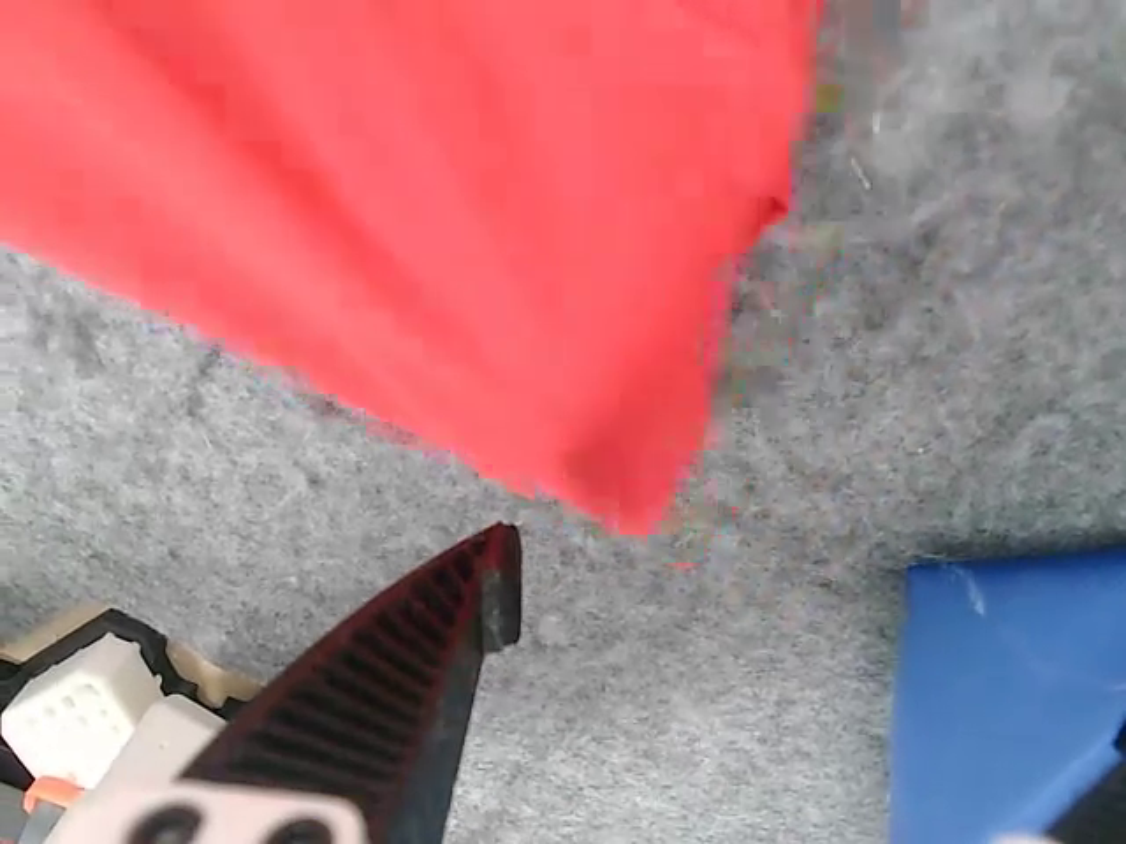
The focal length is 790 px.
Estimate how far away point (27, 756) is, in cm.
25.1
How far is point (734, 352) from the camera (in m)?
0.162
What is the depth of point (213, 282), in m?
0.168
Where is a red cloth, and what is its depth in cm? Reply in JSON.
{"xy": [407, 229], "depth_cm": 14.8}
